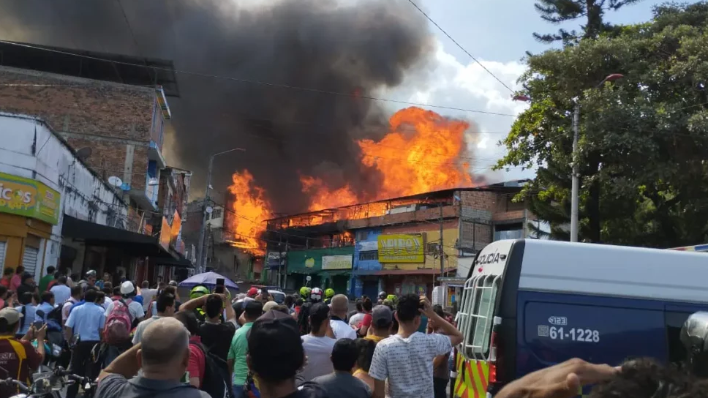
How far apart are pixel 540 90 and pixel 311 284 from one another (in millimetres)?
33195

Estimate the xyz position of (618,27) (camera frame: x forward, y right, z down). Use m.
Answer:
(19.82, 8.48, -5.50)

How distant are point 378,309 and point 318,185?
3798 centimetres

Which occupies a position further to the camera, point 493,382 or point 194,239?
point 194,239

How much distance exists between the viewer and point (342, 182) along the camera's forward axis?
141 feet

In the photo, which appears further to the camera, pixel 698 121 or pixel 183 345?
pixel 698 121

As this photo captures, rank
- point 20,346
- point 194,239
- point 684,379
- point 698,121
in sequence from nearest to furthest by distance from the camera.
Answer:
1. point 684,379
2. point 20,346
3. point 698,121
4. point 194,239

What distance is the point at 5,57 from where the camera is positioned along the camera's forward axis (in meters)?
28.4

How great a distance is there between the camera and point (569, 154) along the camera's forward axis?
56.7 ft

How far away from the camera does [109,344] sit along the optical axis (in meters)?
5.88

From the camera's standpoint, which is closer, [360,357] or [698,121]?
[360,357]

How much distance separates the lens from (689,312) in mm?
5439

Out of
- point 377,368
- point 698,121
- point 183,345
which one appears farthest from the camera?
point 698,121

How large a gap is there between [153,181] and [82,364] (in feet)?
72.3

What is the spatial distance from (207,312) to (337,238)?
40572 mm

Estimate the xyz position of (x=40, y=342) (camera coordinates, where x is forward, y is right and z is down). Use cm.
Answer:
(627, -319, 146)

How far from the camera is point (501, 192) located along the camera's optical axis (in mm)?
36698

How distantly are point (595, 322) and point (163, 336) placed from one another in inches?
156

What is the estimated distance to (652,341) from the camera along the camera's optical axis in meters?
5.37

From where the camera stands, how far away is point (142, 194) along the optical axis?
29.1 metres

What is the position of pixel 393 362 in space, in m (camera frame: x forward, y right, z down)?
(4.19, 0.27, 1.11)

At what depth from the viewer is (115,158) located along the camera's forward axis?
28710 millimetres

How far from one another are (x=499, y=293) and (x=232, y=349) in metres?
2.48
